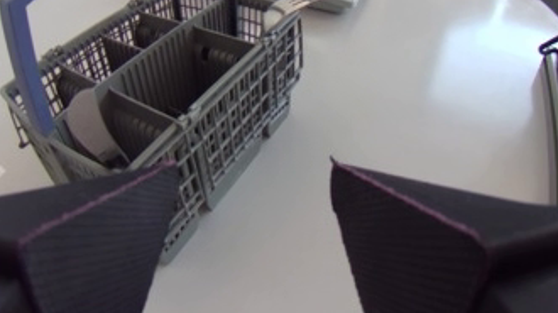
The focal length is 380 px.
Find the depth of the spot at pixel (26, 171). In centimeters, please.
33.0 cm
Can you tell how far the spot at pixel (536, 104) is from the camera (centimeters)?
41.5 cm
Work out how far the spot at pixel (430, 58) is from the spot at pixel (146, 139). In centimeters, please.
38.8 cm
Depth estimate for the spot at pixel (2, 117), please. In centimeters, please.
37.9 cm
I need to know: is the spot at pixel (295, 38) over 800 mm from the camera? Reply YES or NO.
NO
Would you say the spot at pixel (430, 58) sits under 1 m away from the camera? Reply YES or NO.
YES
